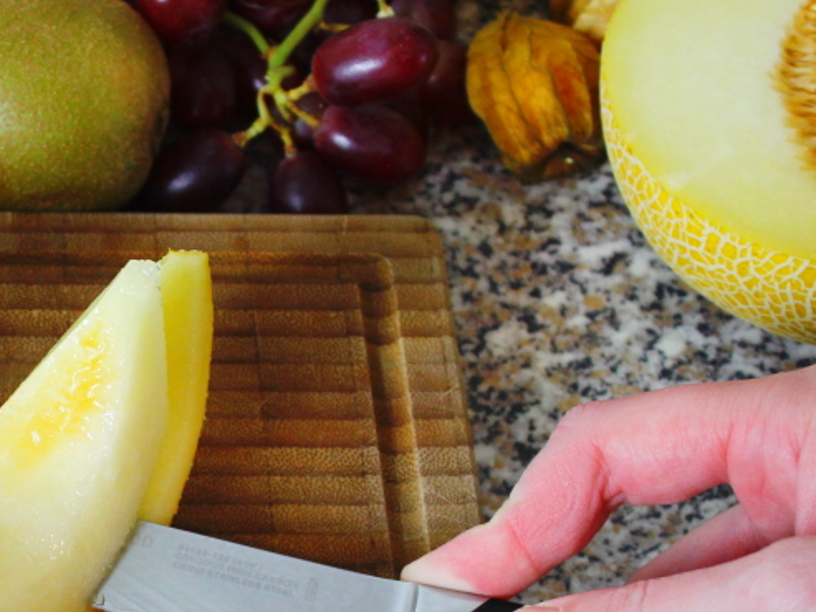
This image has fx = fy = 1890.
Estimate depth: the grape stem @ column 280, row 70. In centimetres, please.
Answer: Roughly 42.8 centimetres.
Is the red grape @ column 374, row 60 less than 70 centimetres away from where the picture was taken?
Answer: Yes.
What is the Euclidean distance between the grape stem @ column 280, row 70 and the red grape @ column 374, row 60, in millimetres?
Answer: Roughly 29 millimetres.
